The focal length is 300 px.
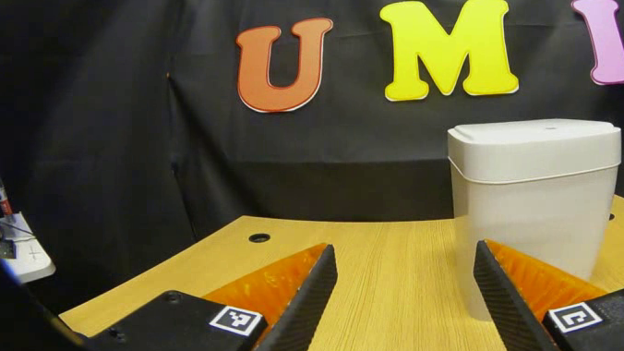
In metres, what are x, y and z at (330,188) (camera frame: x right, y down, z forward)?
(0.044, 0.036, 0.713)

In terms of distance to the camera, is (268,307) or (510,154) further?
(510,154)

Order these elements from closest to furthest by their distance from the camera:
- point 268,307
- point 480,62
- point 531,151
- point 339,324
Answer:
point 268,307, point 531,151, point 339,324, point 480,62

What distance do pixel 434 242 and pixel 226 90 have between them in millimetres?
670

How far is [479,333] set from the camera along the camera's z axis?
26.1cm

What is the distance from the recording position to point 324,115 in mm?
701

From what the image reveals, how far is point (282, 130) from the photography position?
73.9 centimetres

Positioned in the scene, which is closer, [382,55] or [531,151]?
[531,151]

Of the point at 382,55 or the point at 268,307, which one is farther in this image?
the point at 382,55

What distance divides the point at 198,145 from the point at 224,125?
113 millimetres

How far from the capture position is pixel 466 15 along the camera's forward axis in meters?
0.532

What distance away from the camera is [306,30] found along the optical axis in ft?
2.281

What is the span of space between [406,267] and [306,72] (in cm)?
55.7

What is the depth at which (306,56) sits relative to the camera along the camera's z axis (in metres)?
0.703

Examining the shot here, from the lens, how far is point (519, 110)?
534mm

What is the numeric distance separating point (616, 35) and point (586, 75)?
17.5 centimetres

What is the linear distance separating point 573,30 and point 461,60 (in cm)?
33.1

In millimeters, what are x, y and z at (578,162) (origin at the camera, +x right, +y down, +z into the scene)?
(223, -2, 177)

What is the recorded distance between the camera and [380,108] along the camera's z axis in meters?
0.654

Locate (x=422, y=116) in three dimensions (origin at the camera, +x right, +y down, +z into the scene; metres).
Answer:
(0.248, -0.150, 0.622)

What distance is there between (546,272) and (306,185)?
649mm

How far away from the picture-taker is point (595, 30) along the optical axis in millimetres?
377

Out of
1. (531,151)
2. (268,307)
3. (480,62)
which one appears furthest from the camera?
(480,62)
